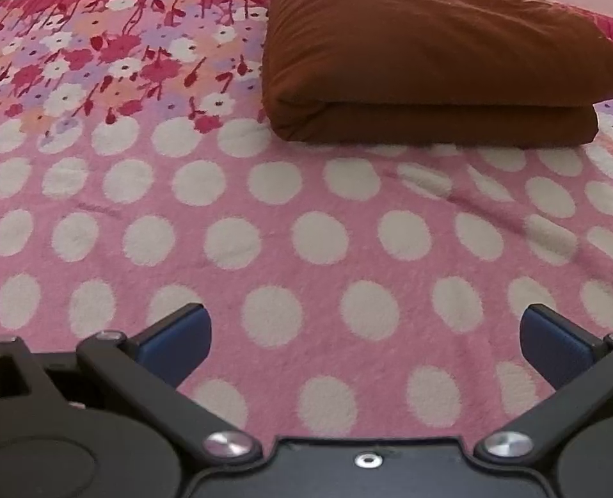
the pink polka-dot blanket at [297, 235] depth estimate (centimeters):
30.1
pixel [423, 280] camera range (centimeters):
27.9
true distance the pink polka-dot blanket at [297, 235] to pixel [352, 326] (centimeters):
7.2
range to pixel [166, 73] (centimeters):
42.5
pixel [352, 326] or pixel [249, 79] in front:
pixel [352, 326]
